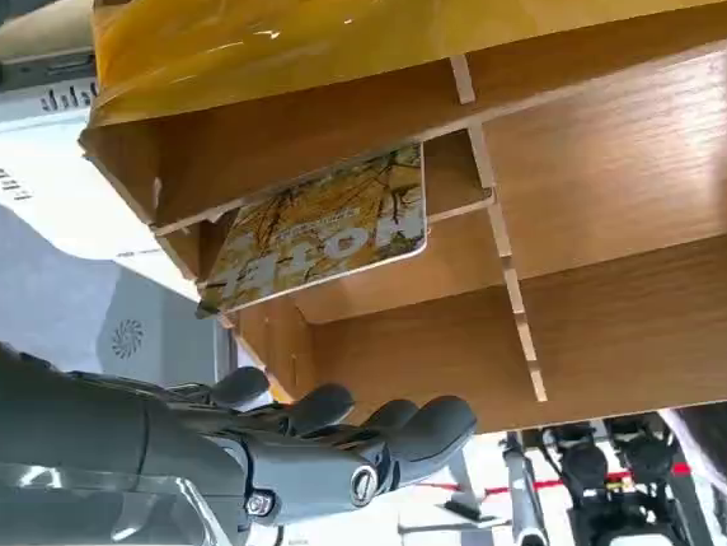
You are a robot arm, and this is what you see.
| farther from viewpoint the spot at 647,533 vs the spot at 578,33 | spot at 647,533 |
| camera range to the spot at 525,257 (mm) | 235 |
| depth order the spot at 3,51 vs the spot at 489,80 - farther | spot at 3,51 |
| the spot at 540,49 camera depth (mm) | 137 |
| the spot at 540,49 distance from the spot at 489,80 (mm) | 14 |
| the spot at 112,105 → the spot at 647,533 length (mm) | 1869 |
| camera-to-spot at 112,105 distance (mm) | 143 |
